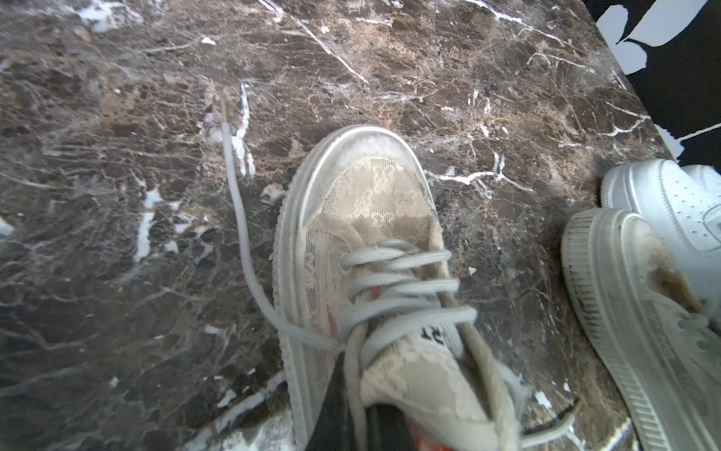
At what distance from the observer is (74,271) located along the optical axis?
0.12 meters

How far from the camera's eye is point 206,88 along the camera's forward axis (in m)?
0.18

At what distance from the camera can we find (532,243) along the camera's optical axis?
0.24 metres

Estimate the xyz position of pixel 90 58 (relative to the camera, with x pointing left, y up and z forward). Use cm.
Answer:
(16.4, 9.3, 15.7)

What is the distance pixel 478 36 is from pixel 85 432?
1.504 feet

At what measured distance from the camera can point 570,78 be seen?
368 mm

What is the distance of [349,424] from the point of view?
0.211 feet

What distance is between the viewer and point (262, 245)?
0.516 feet

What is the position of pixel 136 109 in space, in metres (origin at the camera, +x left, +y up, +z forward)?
(0.135, 0.063, 0.157)

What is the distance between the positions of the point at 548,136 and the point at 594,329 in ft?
0.66

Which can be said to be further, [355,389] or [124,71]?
[124,71]

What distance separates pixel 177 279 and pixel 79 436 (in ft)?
0.22

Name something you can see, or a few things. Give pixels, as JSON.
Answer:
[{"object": "shoe", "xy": [374, 195]}]

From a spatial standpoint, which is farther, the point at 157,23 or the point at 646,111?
the point at 646,111

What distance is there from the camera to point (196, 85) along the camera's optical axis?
0.17 m

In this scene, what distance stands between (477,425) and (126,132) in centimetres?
21.2

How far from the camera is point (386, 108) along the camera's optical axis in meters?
0.23

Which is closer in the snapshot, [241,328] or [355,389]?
[355,389]
